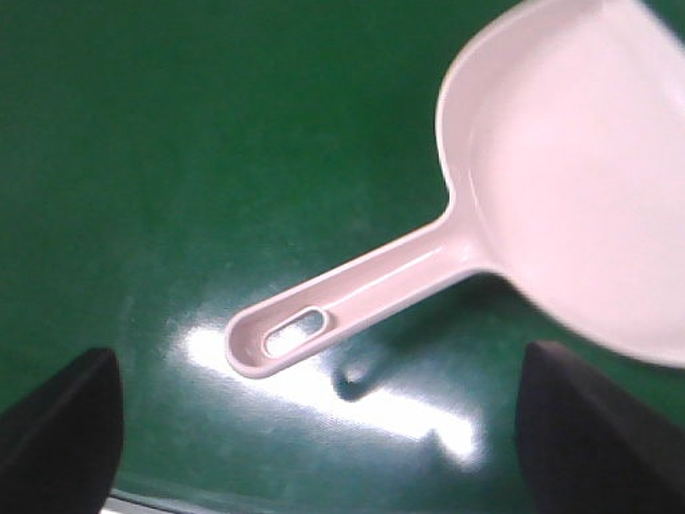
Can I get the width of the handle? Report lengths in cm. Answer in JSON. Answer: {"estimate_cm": 2.9}
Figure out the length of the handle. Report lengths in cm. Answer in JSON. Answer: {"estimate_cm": 12.0}
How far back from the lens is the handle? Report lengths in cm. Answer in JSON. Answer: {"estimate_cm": 29.6}
